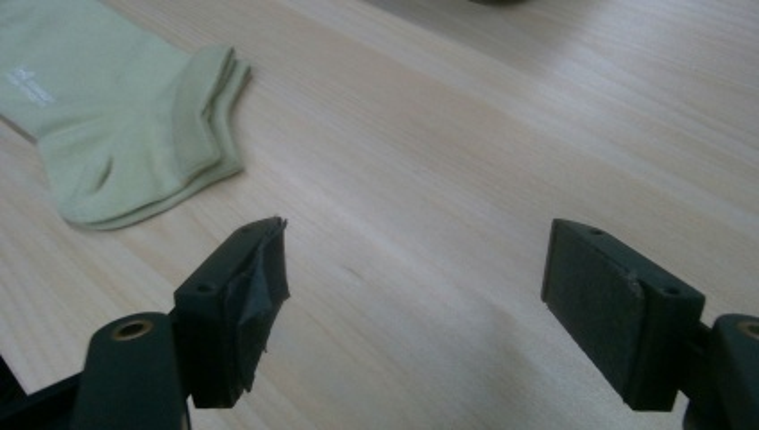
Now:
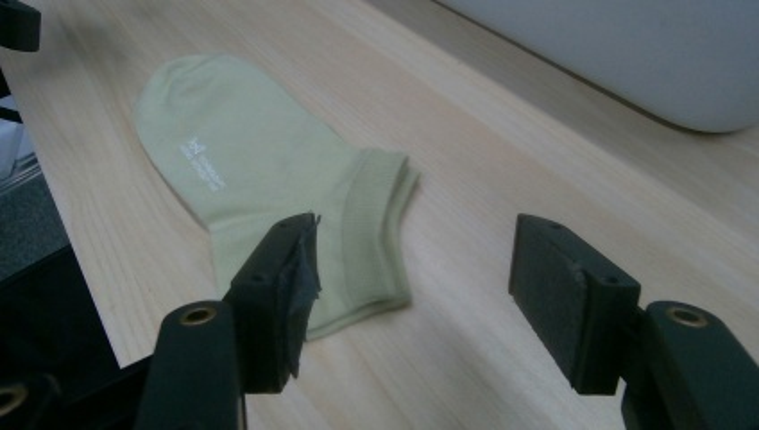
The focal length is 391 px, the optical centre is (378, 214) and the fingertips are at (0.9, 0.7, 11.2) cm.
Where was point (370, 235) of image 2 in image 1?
[193, 111]
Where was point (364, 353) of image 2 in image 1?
[202, 220]
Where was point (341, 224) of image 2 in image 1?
[171, 113]
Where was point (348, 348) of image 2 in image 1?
[186, 218]
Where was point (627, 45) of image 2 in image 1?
out of view
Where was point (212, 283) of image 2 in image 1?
[45, 188]
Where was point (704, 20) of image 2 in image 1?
out of view
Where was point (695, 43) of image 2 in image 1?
out of view
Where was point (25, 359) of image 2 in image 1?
out of view
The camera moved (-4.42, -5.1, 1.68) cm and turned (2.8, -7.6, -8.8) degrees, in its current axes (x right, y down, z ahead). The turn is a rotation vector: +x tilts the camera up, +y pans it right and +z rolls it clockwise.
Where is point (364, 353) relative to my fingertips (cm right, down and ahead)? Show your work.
Same point in image 1: (202, 220)
Lens distortion: small
Corrected for the turn = (202, 220) rotated by (-2.8, 7.6, 8.8) degrees = (261, 216)
Disparity in y = 216 - 353 = -137 px
Pixels from centre = 216 - 214 = 2 px
Depth = (focal length · move down - pixels from centre · move ahead) / disparity = (391 · (-5.1) - 2 · 1.68) / (-137) = (-1994.1 - 3.36) / (-137) = -1997.46 / (-137) = 14.6 cm
Right of the camera = (x - centre x) · depth / focal length = (364 - 378) · 14.6 / 391 = -0.5 cm
Down from the camera = (y - centre y) · depth / focal length = (353 - 214) · 14.6 / 391 = 5.2 cm
Offset = (right, down, depth) - fingertips = (-0.5, 5.2, 14.6) - (0.9, 0.7, 11.2) = (-1.4, 4.5, 3.4) cm
Is that point where the fingertips would close? no
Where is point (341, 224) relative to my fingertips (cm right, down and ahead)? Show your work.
Same point in image 1: (171, 113)
Lens distortion: small
Corrected for the turn = (171, 113) rotated by (-2.8, 7.6, 8.8) degrees = (250, 114)
Disparity in y = 114 - 224 = -110 px
Pixels from centre = 114 - 214 = -100 px
Depth = (focal length · move down - pixels from centre · move ahead) / disparity = (391 · (-5.1) - (-100) · 1.68) / (-110) = (-1994.1 - (-168)) / (-110) = -1826.1 / (-110) = 16.6 cm
Right of the camera = (x - centre x) · depth / focal length = (341 - 378) · 16.6 / 391 = -1.6 cm
Down from the camera = (y - centre y) · depth / focal length = (224 - 214) · 16.6 / 391 = 0.4 cm
Offset = (right, down, depth) - fingertips = (-1.6, 0.4, 16.6) - (0.9, 0.7, 11.2) = (-2.5, -0.3, 5.4) cm
Is that point where the fingertips would close? no
